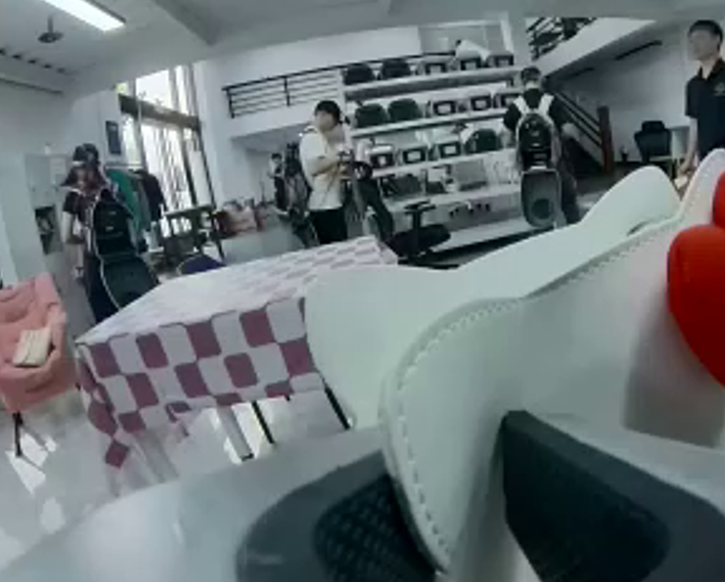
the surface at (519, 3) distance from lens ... 3.4 m
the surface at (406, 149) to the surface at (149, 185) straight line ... 3.8 m
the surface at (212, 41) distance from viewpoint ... 3.7 m
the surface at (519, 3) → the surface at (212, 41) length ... 3.6 m
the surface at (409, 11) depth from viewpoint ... 3.6 m
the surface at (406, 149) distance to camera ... 3.7 m
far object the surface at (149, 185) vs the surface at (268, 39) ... the surface at (149, 185)
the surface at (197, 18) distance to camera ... 3.3 m
